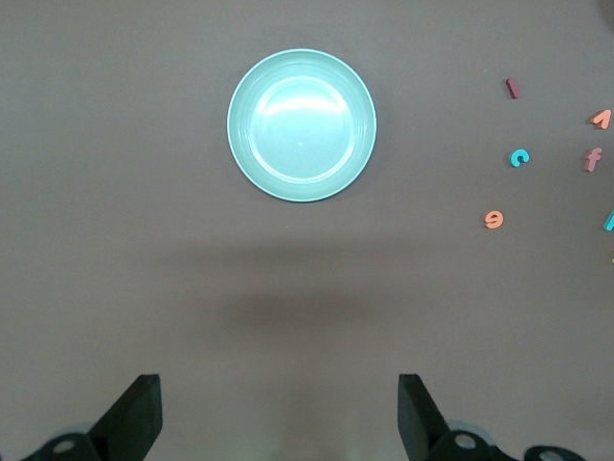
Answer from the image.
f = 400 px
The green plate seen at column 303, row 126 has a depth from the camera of 547 millimetres.
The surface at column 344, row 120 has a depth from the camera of 546 millimetres.
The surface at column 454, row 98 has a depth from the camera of 551 millimetres.
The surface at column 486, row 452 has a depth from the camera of 100 millimetres.
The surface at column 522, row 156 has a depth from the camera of 562 millimetres.
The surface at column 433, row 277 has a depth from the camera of 596 millimetres.
